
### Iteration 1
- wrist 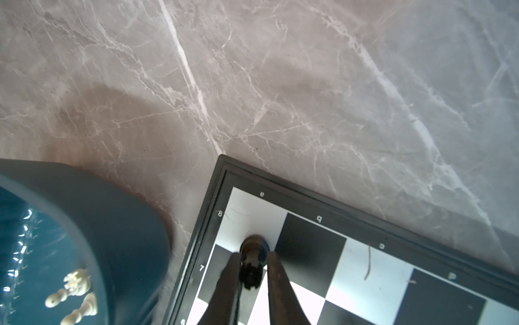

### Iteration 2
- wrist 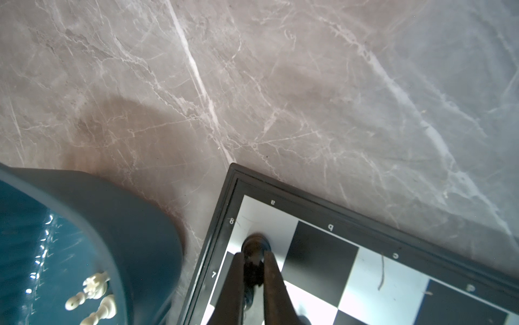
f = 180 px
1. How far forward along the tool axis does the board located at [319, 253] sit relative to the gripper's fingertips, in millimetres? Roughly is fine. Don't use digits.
Nine millimetres.
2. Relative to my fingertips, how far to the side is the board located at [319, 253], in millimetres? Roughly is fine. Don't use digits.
Right thirty-nine millimetres.
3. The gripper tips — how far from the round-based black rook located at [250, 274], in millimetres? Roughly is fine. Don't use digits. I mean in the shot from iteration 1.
Thirteen millimetres.
